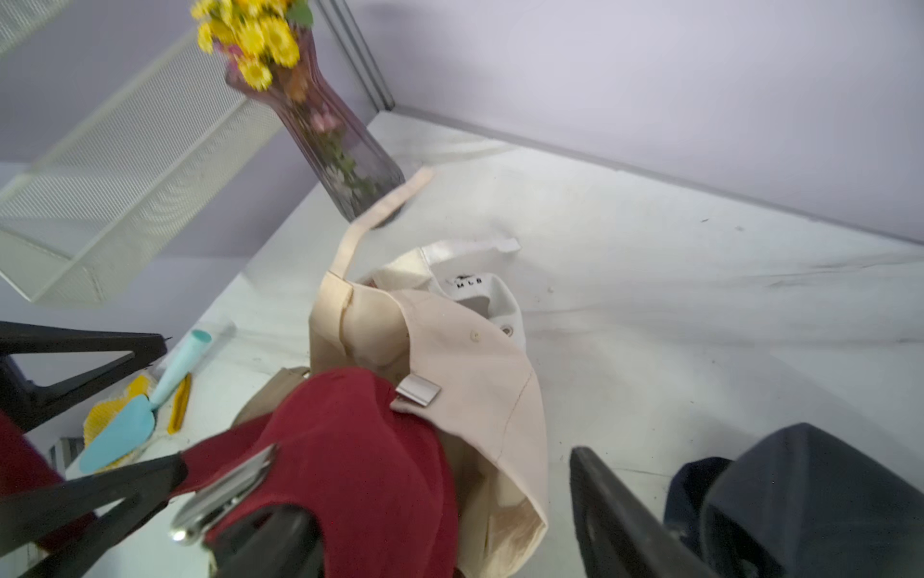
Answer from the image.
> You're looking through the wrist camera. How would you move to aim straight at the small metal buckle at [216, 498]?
0.072 m to the left, 0.010 m down
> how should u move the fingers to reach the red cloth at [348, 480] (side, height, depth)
0.032 m to the left, 0.002 m down, 0.003 m back
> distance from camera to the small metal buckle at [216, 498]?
approx. 0.097 m
